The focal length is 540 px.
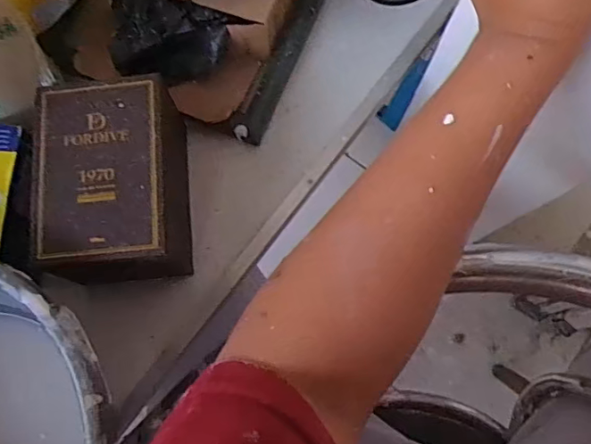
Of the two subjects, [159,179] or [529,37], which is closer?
[529,37]

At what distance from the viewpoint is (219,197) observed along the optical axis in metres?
0.406

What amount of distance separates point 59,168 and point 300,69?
19.9 cm

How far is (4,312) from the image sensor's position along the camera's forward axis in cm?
39.6

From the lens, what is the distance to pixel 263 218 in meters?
0.409

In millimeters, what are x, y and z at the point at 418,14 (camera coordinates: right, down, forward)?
(100, -169, 440)

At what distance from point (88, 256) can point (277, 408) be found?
160 mm

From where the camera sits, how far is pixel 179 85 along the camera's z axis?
0.410m

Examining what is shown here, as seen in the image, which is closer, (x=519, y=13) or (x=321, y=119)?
(x=519, y=13)

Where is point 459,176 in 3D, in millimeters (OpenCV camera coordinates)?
(81, -22, 270)

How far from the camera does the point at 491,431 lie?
0.524 metres

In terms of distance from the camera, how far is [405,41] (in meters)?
0.438

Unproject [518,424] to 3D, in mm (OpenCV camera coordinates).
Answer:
(226, 206, 562)

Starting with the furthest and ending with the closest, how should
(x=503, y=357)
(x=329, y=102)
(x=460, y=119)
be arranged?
1. (x=503, y=357)
2. (x=329, y=102)
3. (x=460, y=119)

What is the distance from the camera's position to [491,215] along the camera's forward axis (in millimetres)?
564

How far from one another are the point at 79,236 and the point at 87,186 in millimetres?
31

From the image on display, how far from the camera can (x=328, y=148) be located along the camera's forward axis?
16.58 inches

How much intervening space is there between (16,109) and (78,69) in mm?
82

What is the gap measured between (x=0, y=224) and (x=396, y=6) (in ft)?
1.118

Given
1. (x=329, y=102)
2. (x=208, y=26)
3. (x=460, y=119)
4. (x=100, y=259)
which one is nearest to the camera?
(x=460, y=119)

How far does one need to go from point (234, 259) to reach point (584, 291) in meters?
0.231

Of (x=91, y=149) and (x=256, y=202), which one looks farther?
(x=256, y=202)

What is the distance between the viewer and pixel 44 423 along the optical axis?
1.387ft
